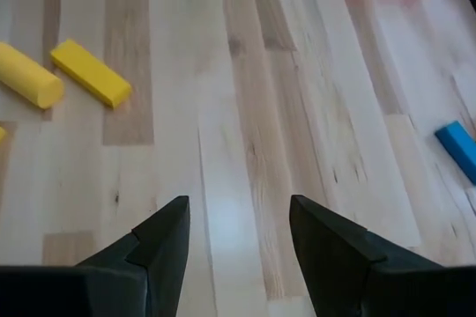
Input: Is the fingertip distance to the yellow cylinder shorter than 0.1m?
Output: no
Input: How far is the blue block displaced sideways from the gripper fingers? I need it in m.
Output: It comes to 0.27m to the right.
Input: How far is the blue block from where the picture was taken? I need it in m.
Output: Somewhere near 0.32m.
